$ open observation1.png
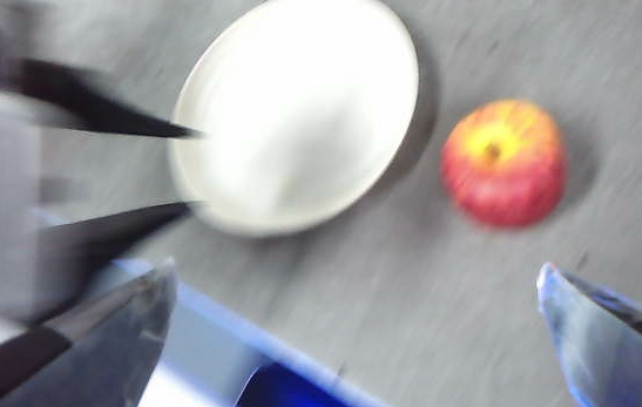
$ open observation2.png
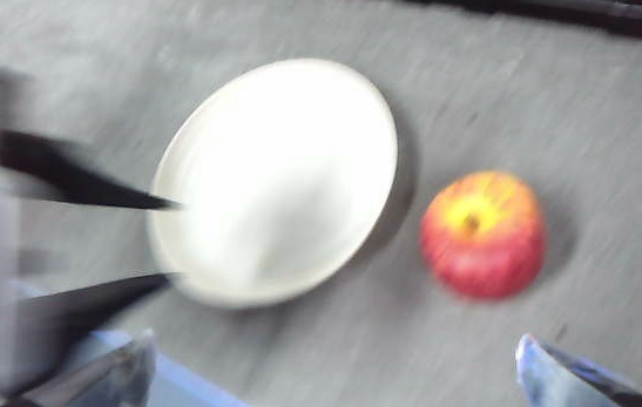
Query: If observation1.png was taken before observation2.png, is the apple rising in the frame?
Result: no
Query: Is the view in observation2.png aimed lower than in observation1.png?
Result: no
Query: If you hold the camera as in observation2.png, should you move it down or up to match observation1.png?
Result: down
